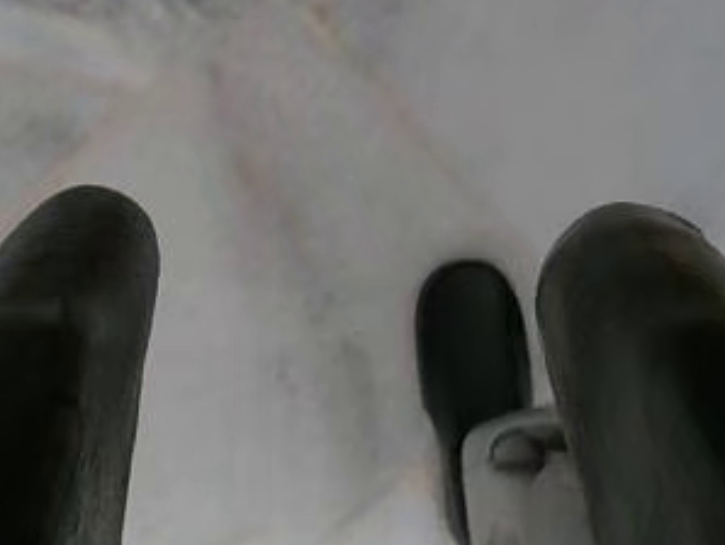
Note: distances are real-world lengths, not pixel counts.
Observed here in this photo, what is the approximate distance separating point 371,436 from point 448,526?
0.08 m

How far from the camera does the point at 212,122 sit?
0.64 meters

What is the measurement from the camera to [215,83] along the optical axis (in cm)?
63.7

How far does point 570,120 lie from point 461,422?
0.20 m

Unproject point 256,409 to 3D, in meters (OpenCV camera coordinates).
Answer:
(-0.071, 0.090, 0.657)

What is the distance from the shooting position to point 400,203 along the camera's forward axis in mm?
646

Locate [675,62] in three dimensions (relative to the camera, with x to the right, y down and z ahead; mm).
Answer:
(198, -135, 642)

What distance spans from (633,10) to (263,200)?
266 millimetres

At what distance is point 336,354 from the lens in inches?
25.75

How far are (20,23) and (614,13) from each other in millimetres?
387

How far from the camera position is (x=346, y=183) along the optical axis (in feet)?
2.11

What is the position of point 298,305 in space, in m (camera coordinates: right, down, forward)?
(-0.043, 0.021, 0.651)

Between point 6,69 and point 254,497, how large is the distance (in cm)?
32.9

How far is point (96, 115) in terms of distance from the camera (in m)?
0.64

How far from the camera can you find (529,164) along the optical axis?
2.116 feet

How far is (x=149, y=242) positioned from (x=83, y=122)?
56.8 centimetres

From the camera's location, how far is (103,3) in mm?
631

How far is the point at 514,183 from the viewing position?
2.120ft
